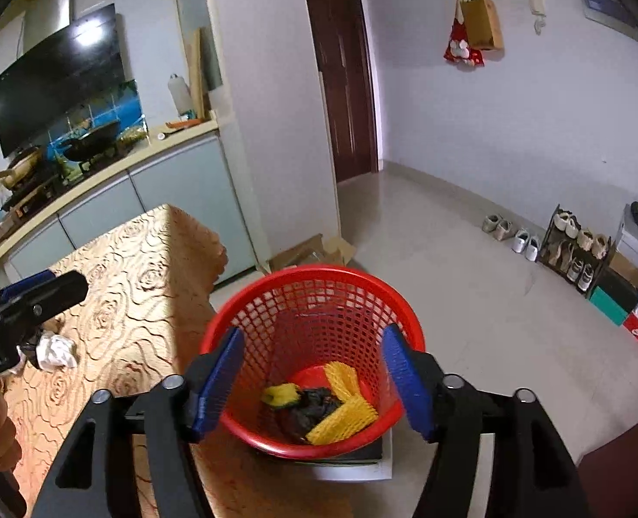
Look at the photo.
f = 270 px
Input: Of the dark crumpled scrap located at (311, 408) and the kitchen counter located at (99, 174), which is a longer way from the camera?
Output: the kitchen counter
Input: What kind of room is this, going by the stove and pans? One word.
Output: Kitchen
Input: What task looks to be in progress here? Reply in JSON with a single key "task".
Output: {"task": "handling a red basket with crumpled items in it"}
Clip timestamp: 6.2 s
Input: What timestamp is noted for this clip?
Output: 6.2 s
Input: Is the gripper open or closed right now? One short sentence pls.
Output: The gripper in front is open.
